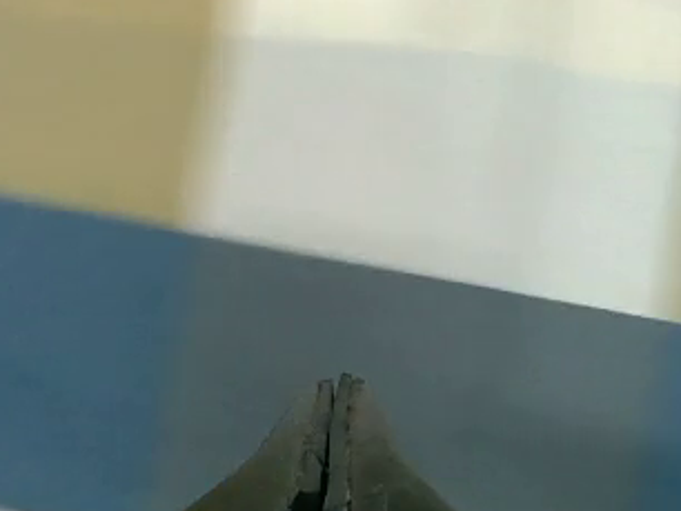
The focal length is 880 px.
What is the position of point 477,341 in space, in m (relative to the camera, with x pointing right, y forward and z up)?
(0.037, 0.235, -0.023)

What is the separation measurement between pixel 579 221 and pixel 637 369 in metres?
0.042

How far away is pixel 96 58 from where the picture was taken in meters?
0.269

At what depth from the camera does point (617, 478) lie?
0.742ft

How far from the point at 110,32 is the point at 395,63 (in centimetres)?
8.9

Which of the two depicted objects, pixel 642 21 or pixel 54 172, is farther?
pixel 54 172

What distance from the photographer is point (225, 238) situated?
255 millimetres

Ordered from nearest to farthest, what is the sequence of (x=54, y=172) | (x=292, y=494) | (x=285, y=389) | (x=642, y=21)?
(x=292, y=494) → (x=642, y=21) → (x=285, y=389) → (x=54, y=172)

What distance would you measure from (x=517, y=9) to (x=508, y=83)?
0.019 meters

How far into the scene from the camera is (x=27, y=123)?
0.275 meters

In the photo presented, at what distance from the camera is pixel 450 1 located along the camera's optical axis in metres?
0.238

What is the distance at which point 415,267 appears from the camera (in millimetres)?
237

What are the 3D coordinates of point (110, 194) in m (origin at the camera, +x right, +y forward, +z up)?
(-0.069, 0.266, 0.018)

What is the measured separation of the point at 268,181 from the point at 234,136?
1.7cm

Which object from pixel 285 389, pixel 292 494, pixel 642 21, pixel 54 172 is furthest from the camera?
pixel 54 172

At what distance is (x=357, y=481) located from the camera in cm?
9.8

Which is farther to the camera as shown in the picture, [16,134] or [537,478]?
[16,134]

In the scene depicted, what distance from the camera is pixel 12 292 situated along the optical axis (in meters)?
0.275

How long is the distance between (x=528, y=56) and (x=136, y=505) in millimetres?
171

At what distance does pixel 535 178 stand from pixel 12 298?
0.534ft

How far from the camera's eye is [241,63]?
0.838 feet

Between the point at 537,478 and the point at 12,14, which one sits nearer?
the point at 537,478

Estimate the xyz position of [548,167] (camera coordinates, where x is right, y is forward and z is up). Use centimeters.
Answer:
(5.4, 22.9, 2.3)
